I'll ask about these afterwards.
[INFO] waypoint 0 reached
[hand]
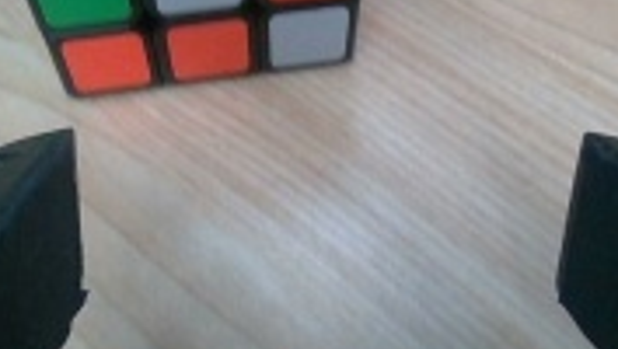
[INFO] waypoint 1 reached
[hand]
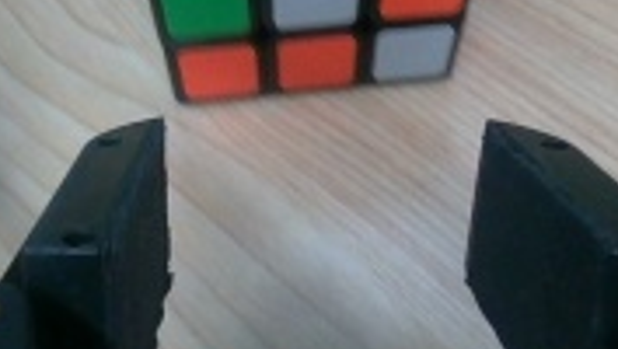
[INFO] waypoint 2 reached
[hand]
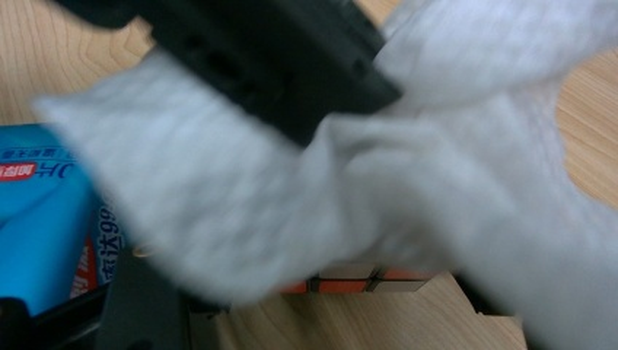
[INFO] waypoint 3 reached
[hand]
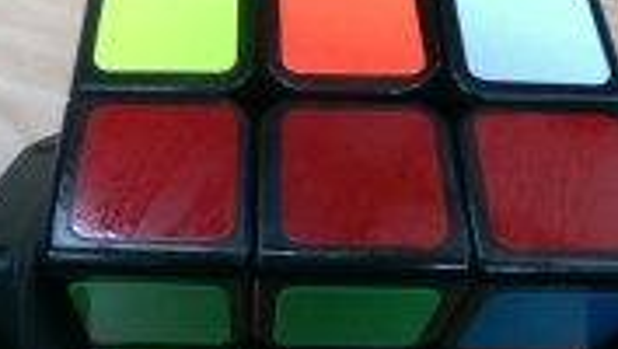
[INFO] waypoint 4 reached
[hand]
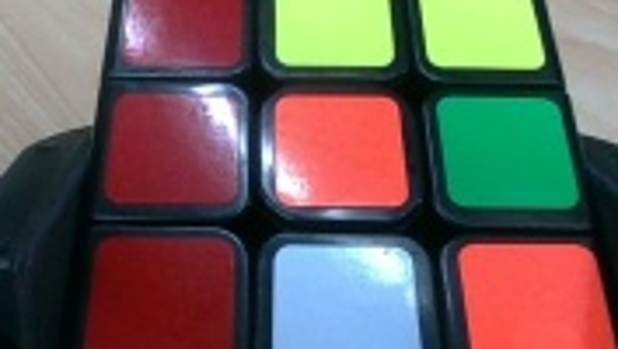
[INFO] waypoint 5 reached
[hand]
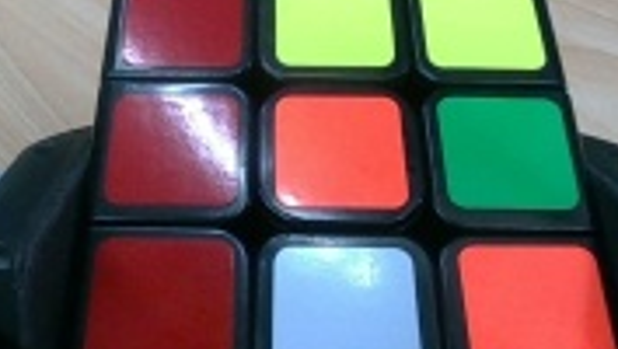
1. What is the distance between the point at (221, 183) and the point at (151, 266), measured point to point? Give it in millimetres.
Approximately 11 mm
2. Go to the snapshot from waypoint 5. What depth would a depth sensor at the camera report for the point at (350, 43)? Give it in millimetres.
Approximately 84 mm
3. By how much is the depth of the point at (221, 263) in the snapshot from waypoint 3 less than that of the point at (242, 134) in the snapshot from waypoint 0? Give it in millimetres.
73 mm
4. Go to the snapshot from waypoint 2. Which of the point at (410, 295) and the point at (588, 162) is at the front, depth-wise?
The point at (410, 295)
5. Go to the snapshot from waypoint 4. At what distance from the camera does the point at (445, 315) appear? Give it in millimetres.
Approximately 70 mm
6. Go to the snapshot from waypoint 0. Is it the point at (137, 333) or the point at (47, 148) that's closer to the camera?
The point at (47, 148)
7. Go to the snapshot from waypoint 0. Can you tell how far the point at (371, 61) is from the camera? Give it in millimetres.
Approximately 149 mm
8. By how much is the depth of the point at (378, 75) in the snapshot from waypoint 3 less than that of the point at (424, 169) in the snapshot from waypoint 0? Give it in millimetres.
60 mm
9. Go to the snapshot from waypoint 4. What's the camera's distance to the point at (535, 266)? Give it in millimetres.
Approximately 73 mm
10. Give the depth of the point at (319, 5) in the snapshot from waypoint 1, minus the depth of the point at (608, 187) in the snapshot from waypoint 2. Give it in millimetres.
-50 mm
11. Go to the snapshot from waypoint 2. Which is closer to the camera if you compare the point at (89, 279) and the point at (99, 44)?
The point at (89, 279)
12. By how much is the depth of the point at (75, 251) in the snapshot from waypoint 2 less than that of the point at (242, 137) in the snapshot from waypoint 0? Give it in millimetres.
68 mm
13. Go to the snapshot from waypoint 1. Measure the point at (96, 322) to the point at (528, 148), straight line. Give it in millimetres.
Approximately 53 mm
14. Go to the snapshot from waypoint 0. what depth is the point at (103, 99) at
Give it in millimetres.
Approximately 142 mm
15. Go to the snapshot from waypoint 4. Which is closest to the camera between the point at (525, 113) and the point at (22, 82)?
The point at (525, 113)
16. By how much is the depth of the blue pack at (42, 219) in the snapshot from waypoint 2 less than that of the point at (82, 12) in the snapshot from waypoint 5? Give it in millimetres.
207 mm
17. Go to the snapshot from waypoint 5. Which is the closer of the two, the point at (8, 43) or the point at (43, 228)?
The point at (43, 228)
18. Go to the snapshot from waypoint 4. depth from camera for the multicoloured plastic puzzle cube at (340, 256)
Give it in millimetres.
Approximately 71 mm
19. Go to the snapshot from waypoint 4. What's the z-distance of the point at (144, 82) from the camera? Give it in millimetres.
Approximately 81 mm
